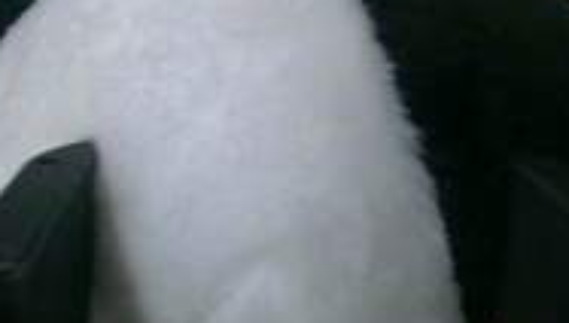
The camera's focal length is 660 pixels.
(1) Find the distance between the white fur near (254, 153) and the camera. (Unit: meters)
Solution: 0.107 m.
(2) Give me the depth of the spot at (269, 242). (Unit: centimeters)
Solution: 10.5 cm.
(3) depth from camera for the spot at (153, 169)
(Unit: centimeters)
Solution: 10.7 cm.
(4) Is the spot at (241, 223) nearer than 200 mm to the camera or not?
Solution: Yes.
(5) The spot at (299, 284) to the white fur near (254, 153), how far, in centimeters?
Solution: 2.2 cm.
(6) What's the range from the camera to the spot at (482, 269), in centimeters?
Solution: 9.5 cm.
